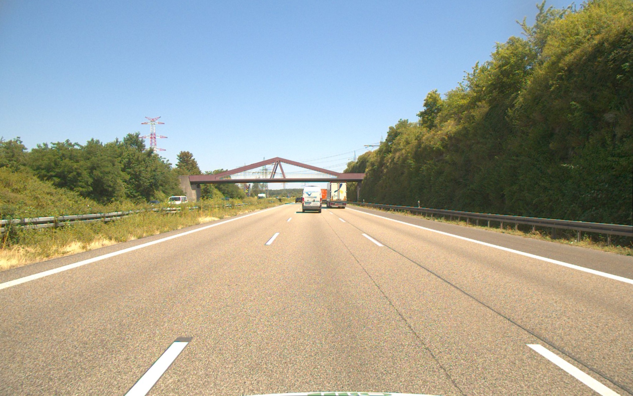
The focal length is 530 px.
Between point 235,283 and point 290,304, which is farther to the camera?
point 235,283

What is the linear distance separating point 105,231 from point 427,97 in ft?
173

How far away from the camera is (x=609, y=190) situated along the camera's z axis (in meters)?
21.8

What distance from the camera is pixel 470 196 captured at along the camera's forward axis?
4128cm

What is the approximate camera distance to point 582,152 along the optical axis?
80.7 feet

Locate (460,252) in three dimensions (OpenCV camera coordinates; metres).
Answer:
(3.97, 1.58, 15.26)

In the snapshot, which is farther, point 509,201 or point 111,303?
point 509,201

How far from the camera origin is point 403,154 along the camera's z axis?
3071 inches

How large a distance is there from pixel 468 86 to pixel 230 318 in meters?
46.5

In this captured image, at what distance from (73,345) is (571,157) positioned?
25806mm

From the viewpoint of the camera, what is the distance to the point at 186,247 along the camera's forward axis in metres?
15.9

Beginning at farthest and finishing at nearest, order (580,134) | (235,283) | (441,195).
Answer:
(441,195) → (580,134) → (235,283)

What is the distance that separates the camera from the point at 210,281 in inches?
386

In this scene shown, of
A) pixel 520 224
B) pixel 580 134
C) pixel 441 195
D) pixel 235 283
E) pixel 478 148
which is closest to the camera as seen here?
pixel 235 283

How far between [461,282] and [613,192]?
14839 millimetres

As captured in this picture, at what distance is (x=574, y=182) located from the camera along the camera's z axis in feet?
80.3

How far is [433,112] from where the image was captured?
6445 centimetres

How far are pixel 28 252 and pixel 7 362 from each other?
936 centimetres

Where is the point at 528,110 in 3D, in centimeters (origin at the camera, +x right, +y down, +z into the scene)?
(1268, -491, 3262)

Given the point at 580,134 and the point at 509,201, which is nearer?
the point at 580,134

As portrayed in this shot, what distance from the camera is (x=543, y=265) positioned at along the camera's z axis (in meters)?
12.5

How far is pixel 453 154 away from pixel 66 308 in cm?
4450

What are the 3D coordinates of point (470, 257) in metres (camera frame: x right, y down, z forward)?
(3.90, 1.56, 13.91)
